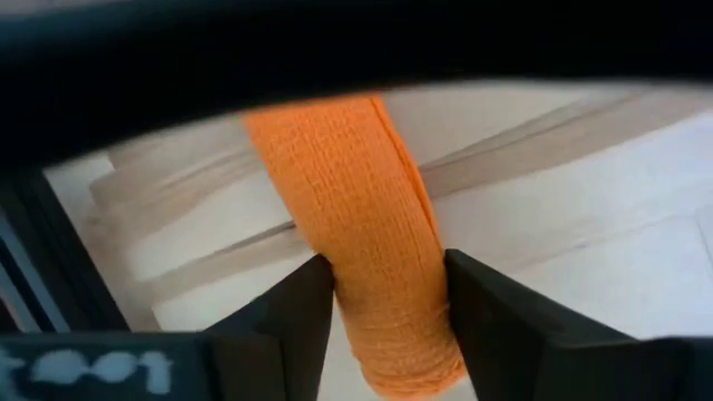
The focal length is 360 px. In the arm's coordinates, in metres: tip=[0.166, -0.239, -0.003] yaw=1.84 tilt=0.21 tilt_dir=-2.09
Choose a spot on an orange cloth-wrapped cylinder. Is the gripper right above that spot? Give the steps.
Orange cloth-wrapped cylinder: pixel (357, 223)
Where the gripper would land: (392, 266)
Error right in the picture ≈ -0.008 m
Error up in the picture ≈ 0.017 m
Picture right, in the arm's axes = (cos(yaw), sin(yaw)) = (cos(1.84), sin(1.84)) = (-0.266, 0.964)
Picture up, in the arm's axes = (-sin(yaw), cos(yaw)) = (-0.964, -0.266)
Move = error right * picture right + error up * picture up = -0.008 * (-0.266, 0.964) + 0.017 * (-0.964, -0.266) = (-0.014, -0.012) m
New position = tip + move = (0.166, -0.239) + (-0.014, -0.012) = (0.152, -0.251) m
Length of the move = sqrt((-0.014)^2 + (-0.012)^2) = 0.018 m
Lined up (within 0.02 m)? 0.018 < 0.02, so yes
